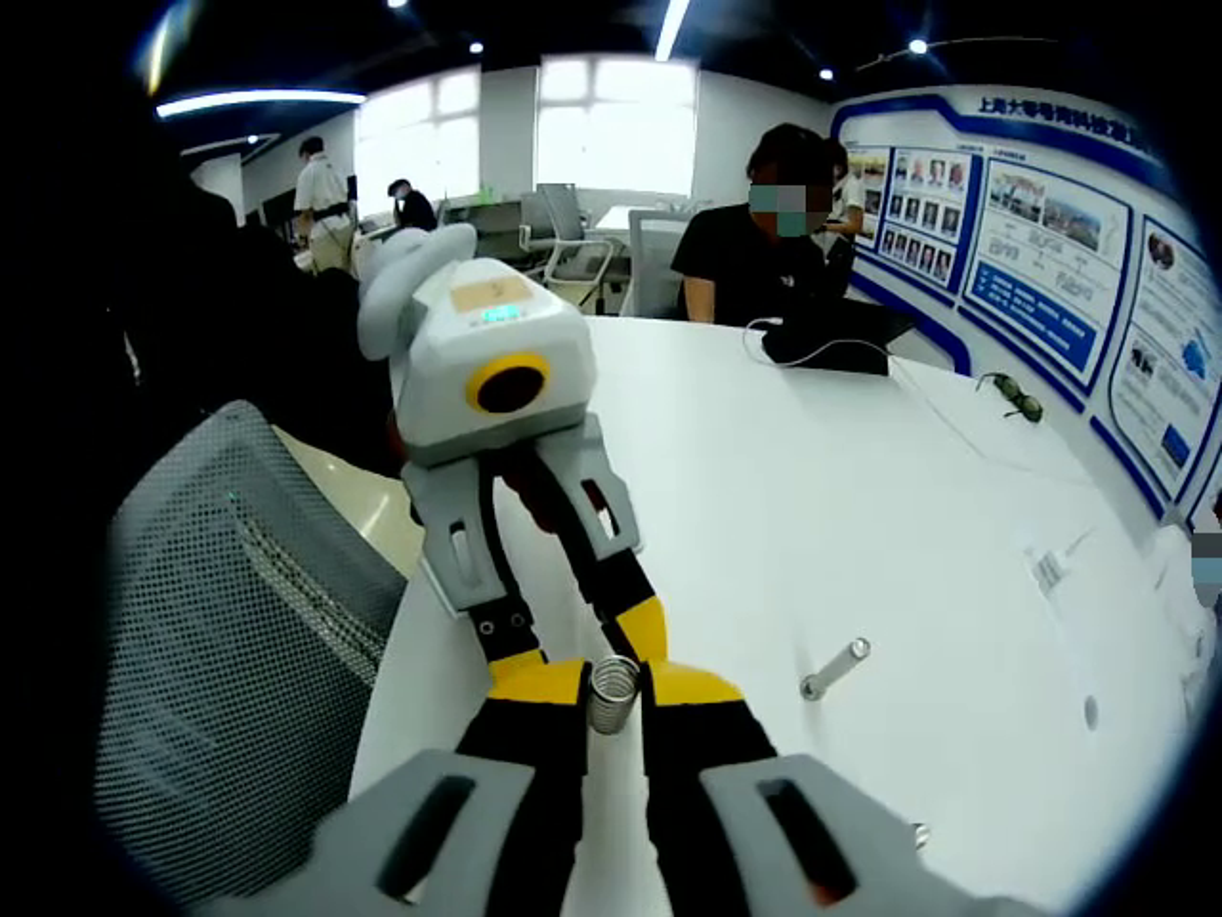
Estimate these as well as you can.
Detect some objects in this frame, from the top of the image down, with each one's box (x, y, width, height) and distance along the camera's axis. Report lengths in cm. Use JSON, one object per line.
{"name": "gray mesh chair", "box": [538, 183, 92, 132], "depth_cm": 208.7}
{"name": "gray mesh chair", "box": [519, 193, 37, 63], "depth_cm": 336.9}
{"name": "gray mesh chair", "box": [622, 210, 71, 109], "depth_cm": 101.7}
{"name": "black laptop", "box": [762, 298, 153, 76], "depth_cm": 50.3}
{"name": "silver metal bolt", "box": [800, 638, 71, 63], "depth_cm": 18.4}

